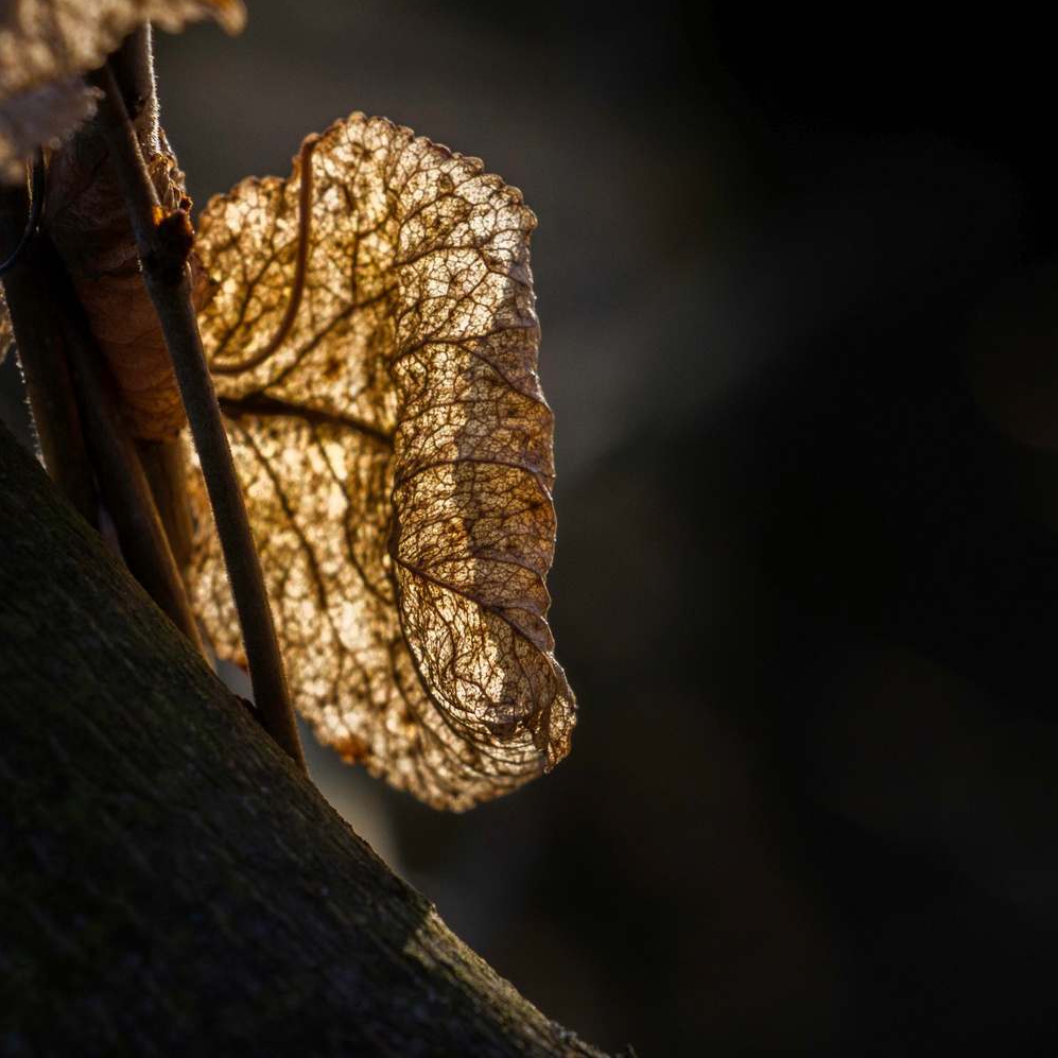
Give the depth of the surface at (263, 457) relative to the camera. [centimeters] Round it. 11 centimeters
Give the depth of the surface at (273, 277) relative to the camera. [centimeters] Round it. 11 centimeters
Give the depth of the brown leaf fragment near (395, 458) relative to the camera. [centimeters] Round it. 10 centimeters
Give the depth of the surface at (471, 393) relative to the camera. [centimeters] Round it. 10 centimeters
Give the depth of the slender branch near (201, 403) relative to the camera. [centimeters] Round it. 8 centimeters
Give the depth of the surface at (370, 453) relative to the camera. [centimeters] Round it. 11 centimeters
